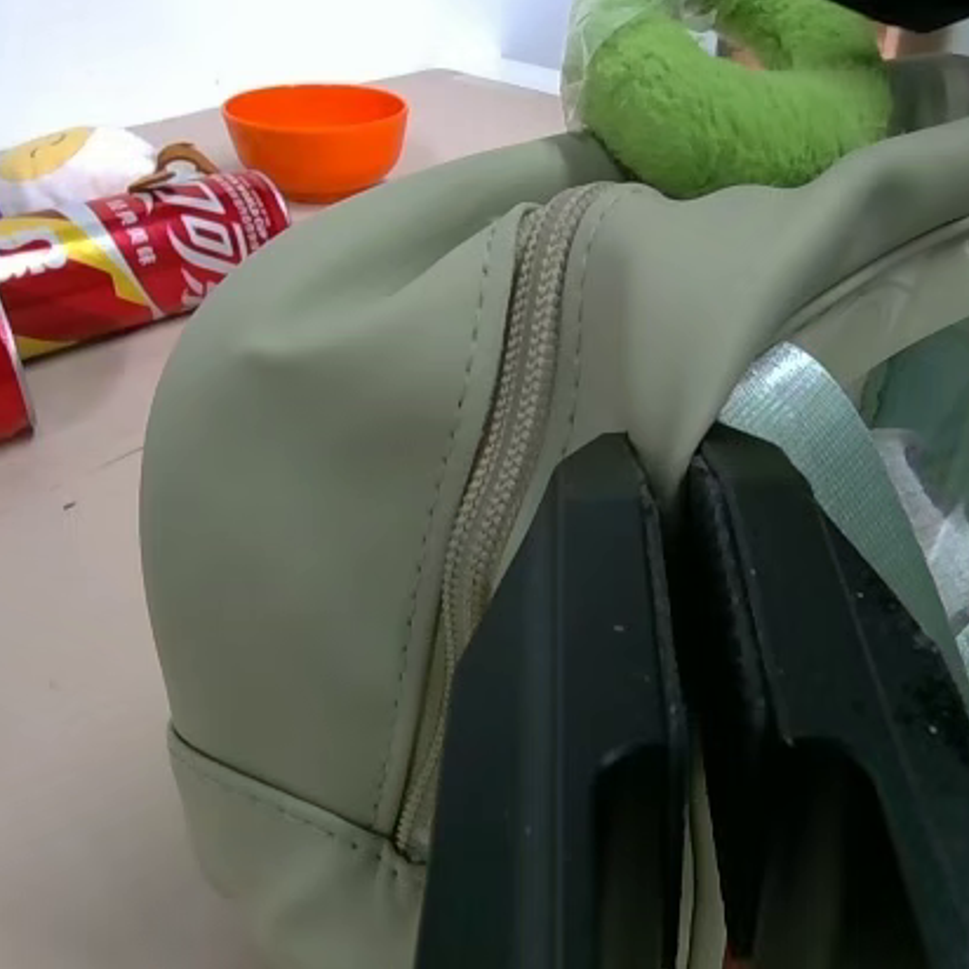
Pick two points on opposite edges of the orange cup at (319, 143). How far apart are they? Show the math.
Real size: about 9.7 cm
Opposite edges: (234, 143), (403, 143)
Size in the image = 403 - 234 = 169 px
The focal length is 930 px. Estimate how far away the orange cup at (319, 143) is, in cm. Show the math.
Depth = focal length * real size / size in the image = 930 * 9.7 / 169 = 53.4 cm
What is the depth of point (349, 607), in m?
0.12
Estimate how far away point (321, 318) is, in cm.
12.5
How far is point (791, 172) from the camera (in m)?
0.15
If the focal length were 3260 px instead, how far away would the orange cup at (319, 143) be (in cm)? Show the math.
Depth = focal length * real size / size in the image = 3260 * 9.7 / 169 = 187.1 cm
